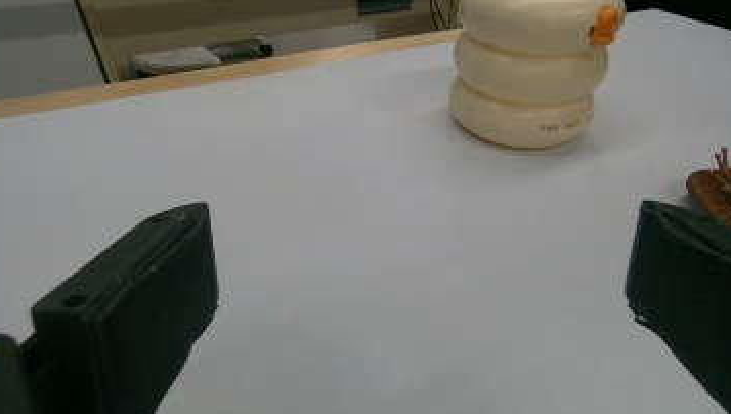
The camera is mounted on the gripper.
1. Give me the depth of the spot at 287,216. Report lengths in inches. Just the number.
10
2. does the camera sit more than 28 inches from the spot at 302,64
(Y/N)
N
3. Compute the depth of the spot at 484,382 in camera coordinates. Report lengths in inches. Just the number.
7
